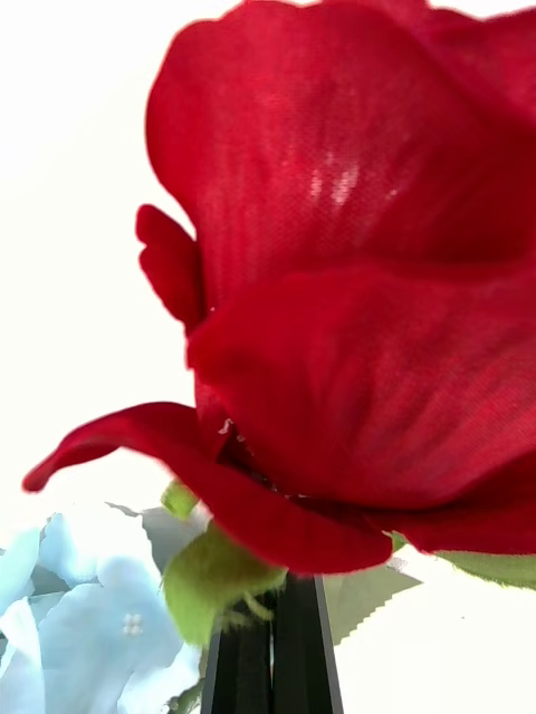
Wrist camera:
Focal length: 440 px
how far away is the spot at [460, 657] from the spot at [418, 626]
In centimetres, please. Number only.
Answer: 2.3
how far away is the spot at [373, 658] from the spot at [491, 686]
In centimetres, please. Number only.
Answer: 4.6
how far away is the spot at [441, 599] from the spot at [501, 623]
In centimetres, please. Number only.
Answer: 2.4
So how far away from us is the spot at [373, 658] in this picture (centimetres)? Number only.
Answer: 15.5
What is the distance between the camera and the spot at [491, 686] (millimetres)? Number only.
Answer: 158
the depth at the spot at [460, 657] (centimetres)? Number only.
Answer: 15.2
